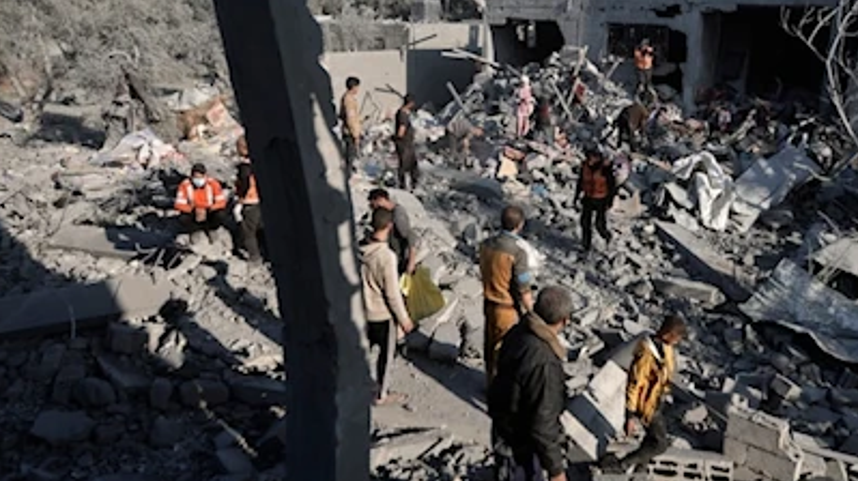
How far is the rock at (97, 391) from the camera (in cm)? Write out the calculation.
Edges: (73, 396), (116, 396)
Physical size ≈ 28.6 cm
Apparent size = 116 - 73 = 43 px
Focal length ≈ 670 px
Distance from the camera = focal length · physical size / apparent size = 670 · 28.6 / 43 = 445.6 cm
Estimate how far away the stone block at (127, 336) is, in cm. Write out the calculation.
Edges: (107, 338), (149, 338)
Physical size ≈ 31.6 cm
Apparent size = 149 - 107 = 42 px
Distance from the camera = focal length · physical size / apparent size = 670 · 31.6 / 42 = 504.1 cm
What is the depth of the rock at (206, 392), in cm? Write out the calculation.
Edges: (179, 395), (228, 390)
Physical size ≈ 34.6 cm
Apparent size = √((228 - 179)² + (395 - 390)²) = 49 px
Distance from the camera = focal length · physical size / apparent size = 670 · 34.6 / 49 = 473.1 cm
